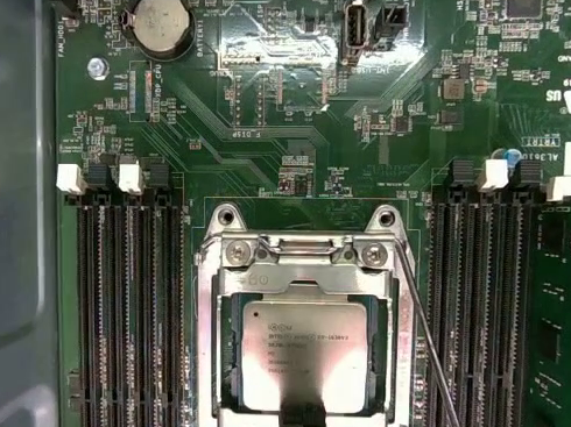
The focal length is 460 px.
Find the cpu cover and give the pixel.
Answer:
(216, 344)

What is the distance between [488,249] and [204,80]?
4.48 inches

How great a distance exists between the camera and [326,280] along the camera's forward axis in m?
0.16

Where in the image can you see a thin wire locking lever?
(438, 371)

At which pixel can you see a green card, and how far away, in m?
(562, 344), 0.140 m

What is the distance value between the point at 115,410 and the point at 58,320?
0.04m

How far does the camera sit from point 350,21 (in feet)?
0.50

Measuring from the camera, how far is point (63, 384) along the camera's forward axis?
0.529 ft

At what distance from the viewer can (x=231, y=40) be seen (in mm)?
164

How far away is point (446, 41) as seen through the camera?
0.16m

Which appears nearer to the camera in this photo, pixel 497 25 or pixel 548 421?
pixel 548 421

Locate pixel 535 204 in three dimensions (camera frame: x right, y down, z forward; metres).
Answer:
(0.080, -0.003, 0.152)

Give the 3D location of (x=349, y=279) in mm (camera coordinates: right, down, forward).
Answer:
(21, 22, 156)

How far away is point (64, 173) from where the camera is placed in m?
0.14

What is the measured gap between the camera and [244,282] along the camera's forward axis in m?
0.15

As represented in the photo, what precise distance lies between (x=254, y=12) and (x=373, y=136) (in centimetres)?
6.0

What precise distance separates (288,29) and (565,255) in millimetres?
115

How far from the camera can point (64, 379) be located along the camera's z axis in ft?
0.53
